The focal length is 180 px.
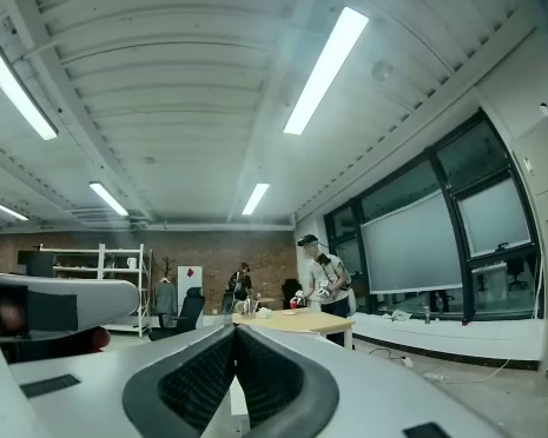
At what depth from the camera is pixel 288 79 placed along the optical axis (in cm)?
148.8

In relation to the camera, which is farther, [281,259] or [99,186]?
[281,259]

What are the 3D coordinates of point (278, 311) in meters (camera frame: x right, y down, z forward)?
(0.087, 1.118, 2.017)

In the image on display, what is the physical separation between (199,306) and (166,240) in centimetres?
242.0

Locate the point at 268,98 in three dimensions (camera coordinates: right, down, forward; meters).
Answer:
(-0.017, -1.082, 1.473)

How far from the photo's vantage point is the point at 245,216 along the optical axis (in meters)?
4.560

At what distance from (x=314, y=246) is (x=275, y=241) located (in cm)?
282.2

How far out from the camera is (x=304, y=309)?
2079mm

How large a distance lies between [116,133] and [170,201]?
199.5 cm

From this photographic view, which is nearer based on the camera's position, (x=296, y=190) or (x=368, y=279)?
(x=368, y=279)

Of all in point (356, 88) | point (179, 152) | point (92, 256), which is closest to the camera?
point (356, 88)

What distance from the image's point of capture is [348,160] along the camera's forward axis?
9.328 ft

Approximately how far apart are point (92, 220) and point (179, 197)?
7.289 ft

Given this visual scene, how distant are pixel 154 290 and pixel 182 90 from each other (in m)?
3.637

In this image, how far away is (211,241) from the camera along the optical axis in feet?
13.628

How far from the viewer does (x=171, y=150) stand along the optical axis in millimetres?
2038

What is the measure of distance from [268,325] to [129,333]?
341.2 centimetres

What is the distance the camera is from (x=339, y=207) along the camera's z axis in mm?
3881

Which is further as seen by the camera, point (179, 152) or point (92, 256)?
point (92, 256)

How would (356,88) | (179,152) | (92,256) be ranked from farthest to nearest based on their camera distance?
(92,256)
(179,152)
(356,88)

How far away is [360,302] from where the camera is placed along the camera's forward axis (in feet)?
10.471

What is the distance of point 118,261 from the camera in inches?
119.29

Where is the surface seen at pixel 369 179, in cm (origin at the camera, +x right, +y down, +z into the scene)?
(157.3, -65.7, 286.2)
